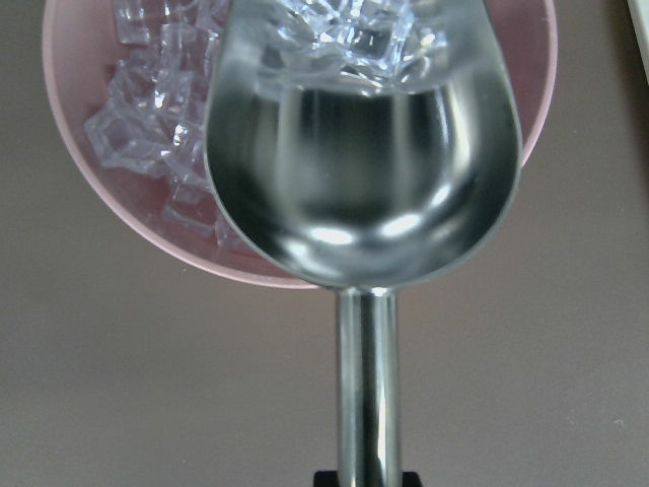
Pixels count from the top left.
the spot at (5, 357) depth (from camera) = 255mm
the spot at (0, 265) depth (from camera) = 260mm
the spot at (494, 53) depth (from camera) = 151mm
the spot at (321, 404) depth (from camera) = 256mm
